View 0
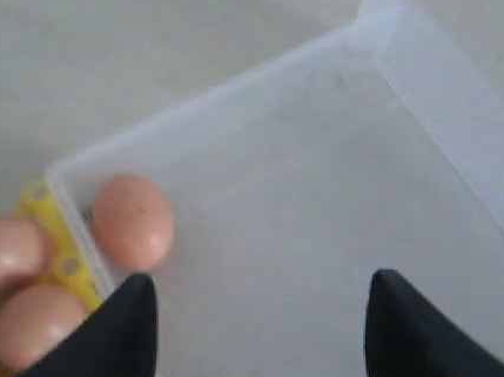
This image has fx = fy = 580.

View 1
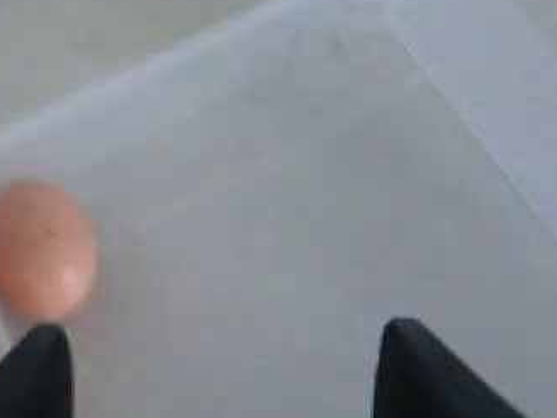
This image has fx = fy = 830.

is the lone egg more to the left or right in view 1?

left

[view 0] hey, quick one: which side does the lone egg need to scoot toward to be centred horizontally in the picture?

right

